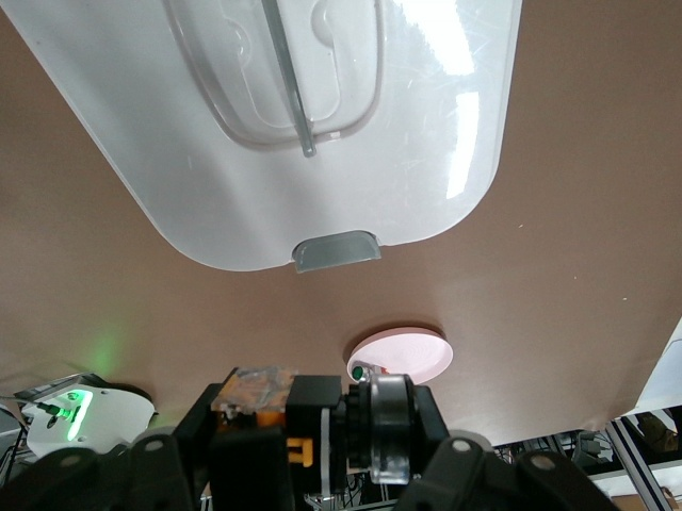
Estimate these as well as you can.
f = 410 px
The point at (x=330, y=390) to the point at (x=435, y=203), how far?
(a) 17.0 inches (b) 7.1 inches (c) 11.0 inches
(b)
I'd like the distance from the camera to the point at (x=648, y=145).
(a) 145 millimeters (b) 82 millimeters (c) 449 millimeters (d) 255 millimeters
(c)
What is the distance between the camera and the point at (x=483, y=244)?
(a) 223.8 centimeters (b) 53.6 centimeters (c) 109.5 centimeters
(b)
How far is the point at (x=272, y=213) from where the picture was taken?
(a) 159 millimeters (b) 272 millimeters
(b)
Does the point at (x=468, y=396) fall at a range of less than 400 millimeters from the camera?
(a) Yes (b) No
(b)
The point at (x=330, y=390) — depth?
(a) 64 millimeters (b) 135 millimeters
(b)
